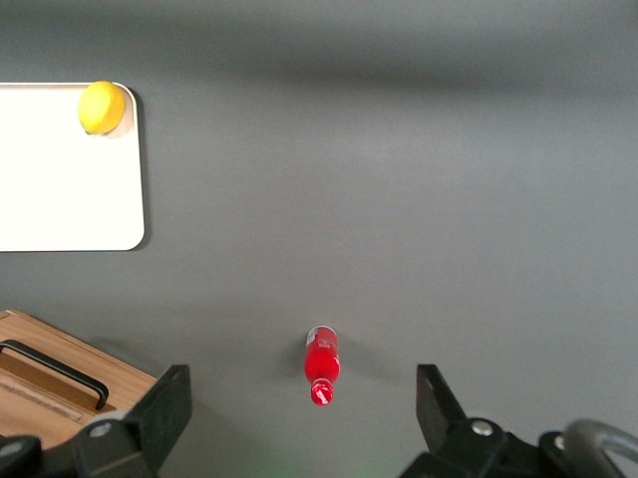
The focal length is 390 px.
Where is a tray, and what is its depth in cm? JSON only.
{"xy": [72, 183], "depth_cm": 62.6}
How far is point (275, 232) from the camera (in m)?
0.645
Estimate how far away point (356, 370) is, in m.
0.671
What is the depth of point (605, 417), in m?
0.694
